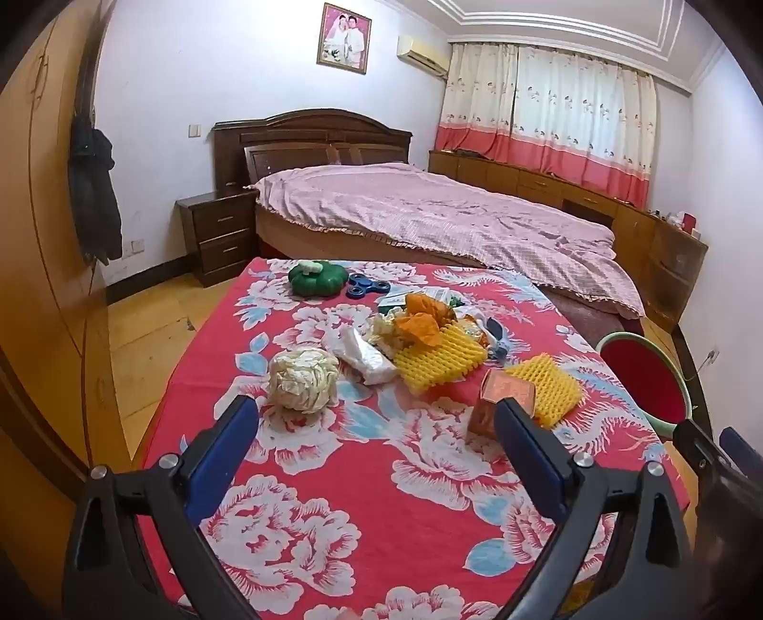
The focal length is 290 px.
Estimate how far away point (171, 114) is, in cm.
111.2
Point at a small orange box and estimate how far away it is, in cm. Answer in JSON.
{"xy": [499, 386], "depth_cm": 23.4}
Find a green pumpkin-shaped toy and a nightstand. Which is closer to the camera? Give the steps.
Green pumpkin-shaped toy: at (314, 278), depth: about 42.5 cm
Nightstand: at (218, 220), depth: about 141.7 cm
Comparison: 42.5 < 141.7
Closer: green pumpkin-shaped toy
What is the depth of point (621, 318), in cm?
64.5
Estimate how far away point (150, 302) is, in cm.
135.6
